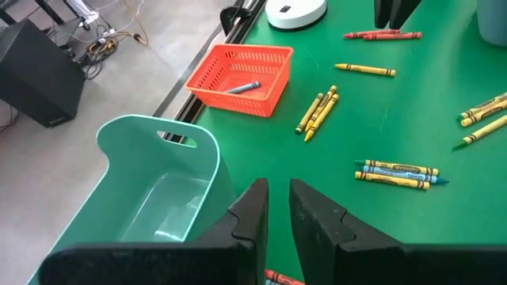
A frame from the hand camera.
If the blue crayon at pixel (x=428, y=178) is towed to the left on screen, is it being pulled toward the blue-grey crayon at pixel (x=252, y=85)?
yes
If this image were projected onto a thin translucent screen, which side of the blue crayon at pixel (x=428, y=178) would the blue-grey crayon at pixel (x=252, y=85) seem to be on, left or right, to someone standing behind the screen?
right
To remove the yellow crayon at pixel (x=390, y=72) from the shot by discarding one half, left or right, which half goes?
right
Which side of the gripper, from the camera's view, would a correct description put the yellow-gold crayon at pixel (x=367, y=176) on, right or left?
right
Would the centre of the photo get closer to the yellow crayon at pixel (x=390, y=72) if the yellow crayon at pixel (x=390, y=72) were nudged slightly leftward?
yes
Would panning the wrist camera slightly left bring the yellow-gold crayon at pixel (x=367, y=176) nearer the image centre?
no
